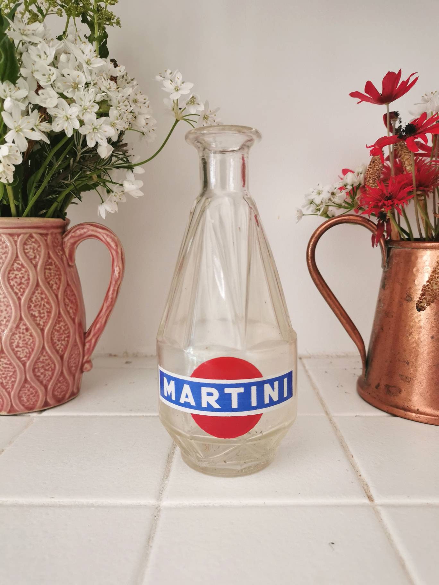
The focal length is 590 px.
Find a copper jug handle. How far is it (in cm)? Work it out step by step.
Pixel: (326, 288)
Edges: (335, 217), (363, 374)
Size in pixels = √((363 - 335)² + (374 - 217)²) = 159 px
Physical size ≈ 13.6 cm
Depth = focal length · physical size / size in pixels = 590 · 13.6 / 159 = 50.5 cm
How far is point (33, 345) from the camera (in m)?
0.47
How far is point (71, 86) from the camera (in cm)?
43.1
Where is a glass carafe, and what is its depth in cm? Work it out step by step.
Pixel: (227, 322)
Edges: (222, 126), (229, 474)
Size in pixels = √((229 - 222)² + (474 - 126)²) = 348 px
Physical size ≈ 23.1 cm
Depth = focal length · physical size / size in pixels = 590 · 23.1 / 348 = 39.2 cm
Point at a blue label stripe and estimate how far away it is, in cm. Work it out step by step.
Pixel: (224, 394)
Edges: (159, 393), (292, 394)
Size in pixels = √((292 - 159)² + (394 - 393)²) = 133 px
Physical size ≈ 8.3 cm
Depth = focal length · physical size / size in pixels = 590 · 8.3 / 133 = 36.8 cm
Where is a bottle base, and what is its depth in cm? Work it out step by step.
Pixel: (226, 470)
Edges: (185, 462), (269, 464)
Size in pixels = √((269 - 185)² + (464 - 462)²) = 84 px
Physical size ≈ 5.6 cm
Depth = focal length · physical size / size in pixels = 590 · 5.6 / 84 = 39.3 cm
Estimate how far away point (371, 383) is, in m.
0.50
